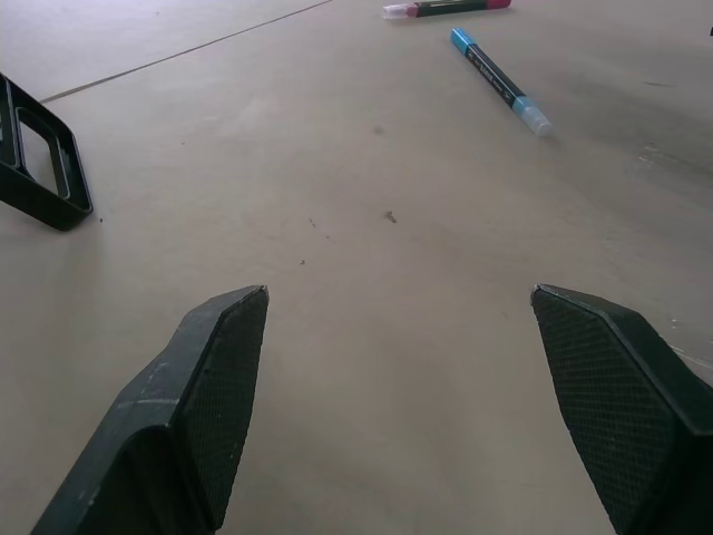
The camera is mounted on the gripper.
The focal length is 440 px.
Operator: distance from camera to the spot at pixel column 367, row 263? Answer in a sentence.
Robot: The spot at pixel column 367, row 263 sits about 18.7 cm away.
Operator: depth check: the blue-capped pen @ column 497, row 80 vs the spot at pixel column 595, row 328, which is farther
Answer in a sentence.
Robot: It's the blue-capped pen @ column 497, row 80.
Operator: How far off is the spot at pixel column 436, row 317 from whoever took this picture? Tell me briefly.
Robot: Approximately 16.7 cm.
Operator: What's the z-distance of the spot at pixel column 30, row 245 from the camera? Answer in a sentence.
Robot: I'd estimate 18.2 cm.
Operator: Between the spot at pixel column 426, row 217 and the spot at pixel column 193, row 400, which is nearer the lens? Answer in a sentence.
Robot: It looks like the spot at pixel column 193, row 400 is nearer.
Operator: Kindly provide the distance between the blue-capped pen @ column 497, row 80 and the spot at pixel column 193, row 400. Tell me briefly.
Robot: 28.9 cm
